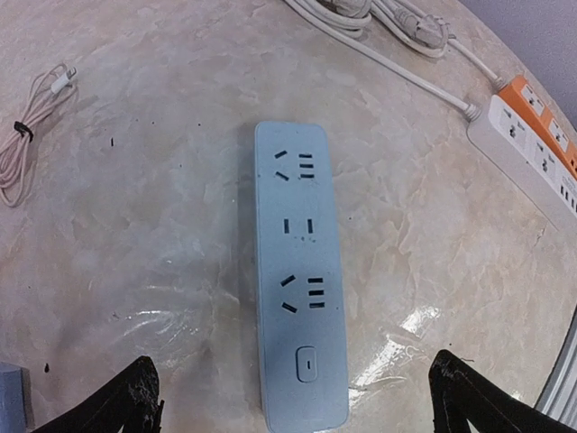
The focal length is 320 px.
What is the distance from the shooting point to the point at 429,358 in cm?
18.6

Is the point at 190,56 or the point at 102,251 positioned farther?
the point at 190,56

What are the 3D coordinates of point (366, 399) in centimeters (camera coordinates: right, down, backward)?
(4.8, 11.2, -17.1)

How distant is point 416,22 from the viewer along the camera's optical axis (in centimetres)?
24.1

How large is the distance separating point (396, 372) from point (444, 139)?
189 millimetres

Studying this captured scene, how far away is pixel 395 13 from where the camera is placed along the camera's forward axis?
0.258 metres

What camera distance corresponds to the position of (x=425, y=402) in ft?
0.579

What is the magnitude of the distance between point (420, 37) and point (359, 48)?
0.213 ft

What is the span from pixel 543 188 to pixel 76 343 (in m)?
0.386

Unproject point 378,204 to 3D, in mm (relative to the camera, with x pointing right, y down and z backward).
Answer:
(60, -9, -211)

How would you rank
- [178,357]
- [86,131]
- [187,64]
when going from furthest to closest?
[187,64], [86,131], [178,357]

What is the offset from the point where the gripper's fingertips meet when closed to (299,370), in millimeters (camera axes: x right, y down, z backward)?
(4, 24, -50)

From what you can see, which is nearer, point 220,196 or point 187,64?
point 220,196

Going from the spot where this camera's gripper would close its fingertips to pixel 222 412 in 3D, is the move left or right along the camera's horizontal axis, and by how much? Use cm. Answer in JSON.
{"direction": "left", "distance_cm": 3.9}

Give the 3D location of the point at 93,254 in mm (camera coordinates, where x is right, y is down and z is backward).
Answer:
(-117, 22, -164)

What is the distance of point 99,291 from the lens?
159 mm

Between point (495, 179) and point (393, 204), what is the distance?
12.1 centimetres

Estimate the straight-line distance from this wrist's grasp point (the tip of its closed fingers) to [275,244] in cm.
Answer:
7.7

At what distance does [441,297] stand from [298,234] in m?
0.117

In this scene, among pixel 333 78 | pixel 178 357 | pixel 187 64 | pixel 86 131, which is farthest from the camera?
pixel 333 78

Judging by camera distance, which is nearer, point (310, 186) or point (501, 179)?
point (310, 186)

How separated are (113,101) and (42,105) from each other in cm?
6.3

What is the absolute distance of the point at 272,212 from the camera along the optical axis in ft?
0.544

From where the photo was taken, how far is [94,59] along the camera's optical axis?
0.662ft

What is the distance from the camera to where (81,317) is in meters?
0.152

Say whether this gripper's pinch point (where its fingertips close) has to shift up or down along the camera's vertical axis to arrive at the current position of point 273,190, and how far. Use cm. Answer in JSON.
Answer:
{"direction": "up", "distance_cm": 6.5}

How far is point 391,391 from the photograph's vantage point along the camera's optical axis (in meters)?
0.175
